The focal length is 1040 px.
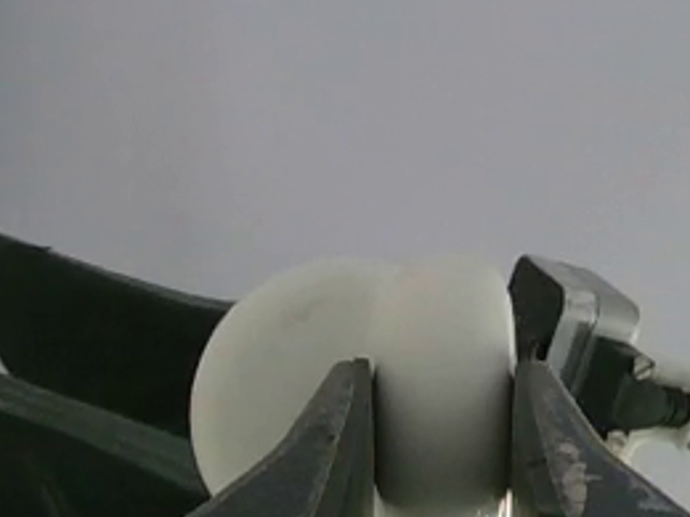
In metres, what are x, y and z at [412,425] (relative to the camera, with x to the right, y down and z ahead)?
(0.009, 0.021, 0.133)

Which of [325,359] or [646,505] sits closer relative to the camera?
[646,505]

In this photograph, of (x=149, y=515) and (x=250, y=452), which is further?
(x=149, y=515)

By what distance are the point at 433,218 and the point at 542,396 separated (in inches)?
25.03

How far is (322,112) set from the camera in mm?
741

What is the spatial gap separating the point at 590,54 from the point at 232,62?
10.47 inches

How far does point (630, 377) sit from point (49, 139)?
0.544m

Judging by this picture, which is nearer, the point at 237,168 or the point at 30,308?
the point at 30,308

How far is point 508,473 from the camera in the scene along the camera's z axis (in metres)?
0.136

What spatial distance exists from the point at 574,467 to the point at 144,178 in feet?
2.128

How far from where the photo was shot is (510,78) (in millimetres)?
760

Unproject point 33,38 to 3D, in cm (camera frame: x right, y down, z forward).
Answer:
(-20.4, -14.6, 70.8)

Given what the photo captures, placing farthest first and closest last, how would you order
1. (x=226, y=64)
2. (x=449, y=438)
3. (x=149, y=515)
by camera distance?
(x=226, y=64) → (x=149, y=515) → (x=449, y=438)

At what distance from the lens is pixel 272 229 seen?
2.438 feet

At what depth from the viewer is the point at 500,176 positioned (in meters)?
0.765

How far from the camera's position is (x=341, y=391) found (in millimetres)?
131

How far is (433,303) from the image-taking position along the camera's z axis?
0.455 feet

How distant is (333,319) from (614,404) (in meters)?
0.122

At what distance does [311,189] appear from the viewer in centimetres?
74.4

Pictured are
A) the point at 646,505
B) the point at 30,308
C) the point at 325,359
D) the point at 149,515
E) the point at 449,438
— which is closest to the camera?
the point at 646,505

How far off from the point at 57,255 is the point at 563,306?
0.446 ft

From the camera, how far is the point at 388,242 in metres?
0.756

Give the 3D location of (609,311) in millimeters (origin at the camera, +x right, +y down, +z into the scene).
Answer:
(66, 13, 255)
